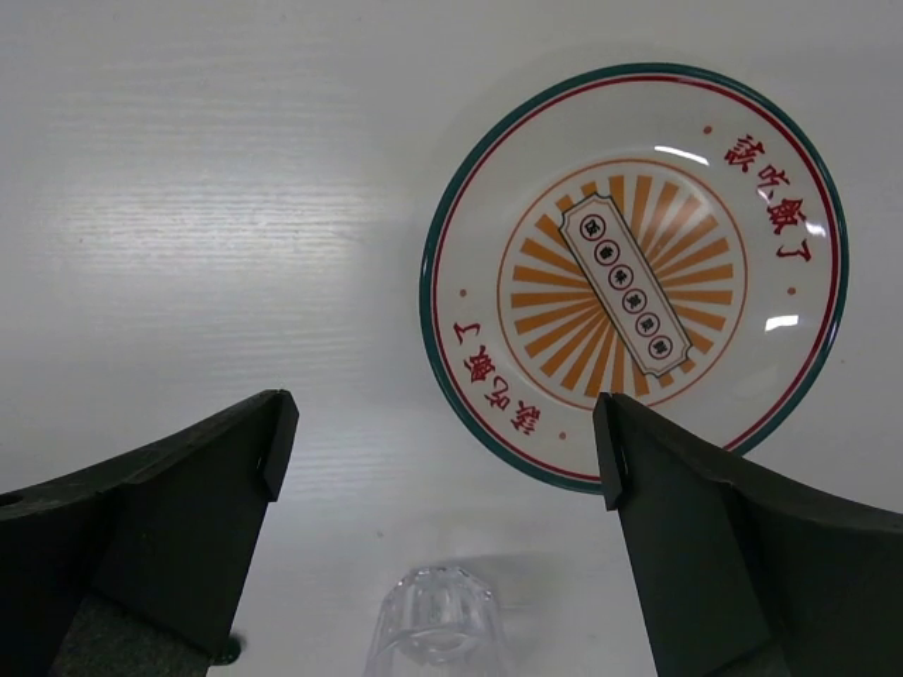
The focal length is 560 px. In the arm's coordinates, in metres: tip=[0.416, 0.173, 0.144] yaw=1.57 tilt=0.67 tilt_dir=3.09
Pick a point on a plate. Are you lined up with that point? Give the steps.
Plate: pixel (638, 239)
Spot straight below the gripper: (445, 327)
Offset right in the image ≈ 0.094 m
Offset up in the image ≈ 0.040 m
Image right, in the arm's axes = (cos(yaw), sin(yaw)) = (cos(1.57), sin(1.57)) = (0.001, 1.000)
Image up, in the arm's axes = (-sin(yaw), cos(yaw)) = (-1.000, 0.001)
Move = offset right · image right + offset up · image up = 0.094 · (0.001, 1.000) + 0.040 · (-1.000, 0.001) = (-0.040, 0.094) m
Goal = tip + move = (0.416, 0.173) + (-0.040, 0.094) = (0.376, 0.267) m
Distance to move = √((-0.040)² + 0.094²) = 0.102 m
Lined up (within 0.02 m)? 0.102 ≥ 0.02, so no
